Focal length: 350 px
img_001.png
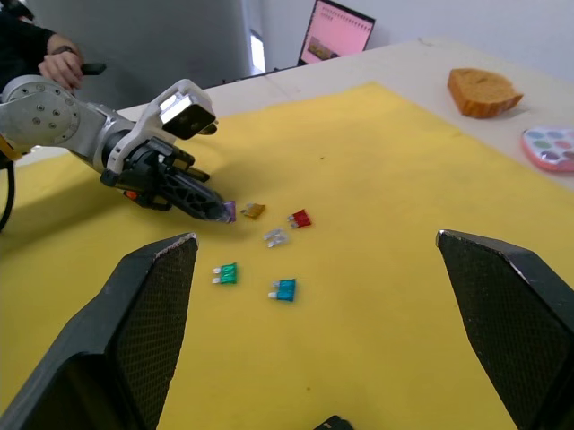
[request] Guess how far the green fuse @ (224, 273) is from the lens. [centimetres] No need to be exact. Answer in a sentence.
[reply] It's 29 cm away.
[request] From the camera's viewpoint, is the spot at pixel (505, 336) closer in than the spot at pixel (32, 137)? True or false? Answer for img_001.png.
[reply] true
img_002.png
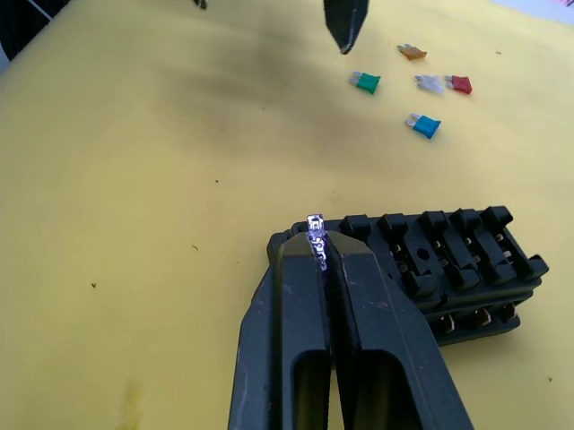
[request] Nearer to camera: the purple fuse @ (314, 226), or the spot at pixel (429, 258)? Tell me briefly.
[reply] The purple fuse @ (314, 226), by the look of it.
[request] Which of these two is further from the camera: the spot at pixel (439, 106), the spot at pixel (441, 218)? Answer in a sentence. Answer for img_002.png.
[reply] The spot at pixel (439, 106) is more distant.
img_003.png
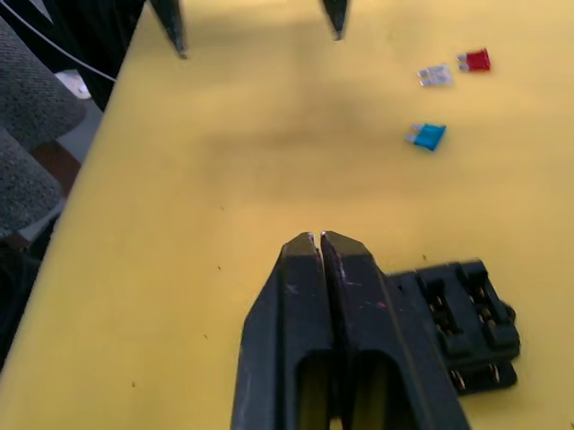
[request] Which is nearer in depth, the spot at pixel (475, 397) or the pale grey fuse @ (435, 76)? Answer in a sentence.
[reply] Pretty sure it's the spot at pixel (475, 397).
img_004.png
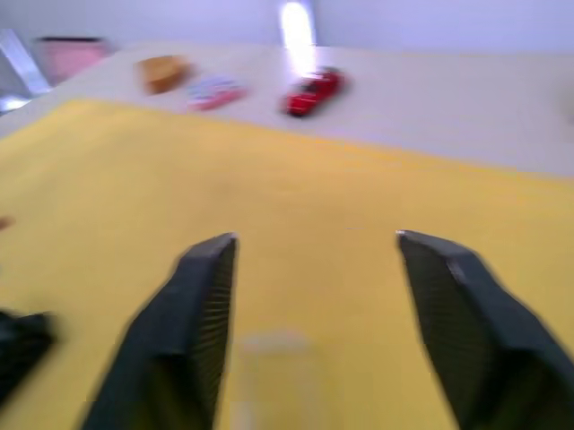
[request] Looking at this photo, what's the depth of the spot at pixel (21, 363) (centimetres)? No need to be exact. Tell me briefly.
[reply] Depth: 23 cm.
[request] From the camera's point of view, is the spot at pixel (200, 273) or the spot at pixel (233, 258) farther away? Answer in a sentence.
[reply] My answer is the spot at pixel (233, 258).
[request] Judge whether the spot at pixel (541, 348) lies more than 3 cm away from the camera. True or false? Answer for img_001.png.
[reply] true
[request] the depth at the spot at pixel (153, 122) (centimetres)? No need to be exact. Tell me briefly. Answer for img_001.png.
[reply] 33 cm.
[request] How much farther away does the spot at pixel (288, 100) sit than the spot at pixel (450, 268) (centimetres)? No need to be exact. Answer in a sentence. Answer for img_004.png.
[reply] That's about 39 cm.
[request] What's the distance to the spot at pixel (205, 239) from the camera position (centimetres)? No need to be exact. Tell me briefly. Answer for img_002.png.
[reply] Looks like 14 cm.
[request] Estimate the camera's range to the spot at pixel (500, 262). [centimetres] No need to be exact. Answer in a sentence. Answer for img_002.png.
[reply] It's 14 cm away.
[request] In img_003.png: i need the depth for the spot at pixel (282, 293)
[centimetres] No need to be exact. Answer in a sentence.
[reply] It's 7 cm away.
